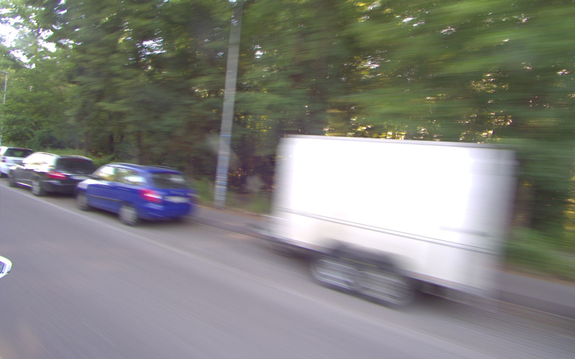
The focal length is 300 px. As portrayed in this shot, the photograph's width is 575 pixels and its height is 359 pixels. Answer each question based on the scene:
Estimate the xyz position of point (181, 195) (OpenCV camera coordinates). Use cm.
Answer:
(-280, 21, 775)

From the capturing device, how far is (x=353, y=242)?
185 inches

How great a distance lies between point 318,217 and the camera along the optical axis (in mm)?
5048

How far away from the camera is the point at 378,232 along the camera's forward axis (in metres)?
4.52

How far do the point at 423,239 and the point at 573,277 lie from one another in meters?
4.90

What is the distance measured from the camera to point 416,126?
618cm

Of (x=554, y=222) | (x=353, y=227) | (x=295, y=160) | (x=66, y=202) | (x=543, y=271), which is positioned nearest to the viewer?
(x=353, y=227)

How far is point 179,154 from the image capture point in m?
12.8

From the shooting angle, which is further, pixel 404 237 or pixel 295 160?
pixel 295 160

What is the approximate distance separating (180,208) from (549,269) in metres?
8.82

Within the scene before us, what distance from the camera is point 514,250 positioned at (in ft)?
23.1

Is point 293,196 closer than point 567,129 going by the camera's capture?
Yes

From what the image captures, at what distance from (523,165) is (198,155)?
39.8 feet

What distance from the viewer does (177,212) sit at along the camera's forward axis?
761 cm

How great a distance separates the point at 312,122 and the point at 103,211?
23.3 feet

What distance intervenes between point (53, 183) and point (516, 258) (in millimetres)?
13840

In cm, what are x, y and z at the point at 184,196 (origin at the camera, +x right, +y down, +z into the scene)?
(-277, 21, 780)

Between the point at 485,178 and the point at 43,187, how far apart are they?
12589 mm

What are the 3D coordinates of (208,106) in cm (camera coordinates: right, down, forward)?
(-319, -309, 1171)

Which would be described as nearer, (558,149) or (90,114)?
(558,149)

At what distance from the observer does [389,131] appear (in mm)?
6299

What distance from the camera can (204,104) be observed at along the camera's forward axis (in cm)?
1144

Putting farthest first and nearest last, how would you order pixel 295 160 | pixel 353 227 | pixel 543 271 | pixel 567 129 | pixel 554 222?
pixel 554 222 > pixel 543 271 > pixel 567 129 > pixel 295 160 > pixel 353 227
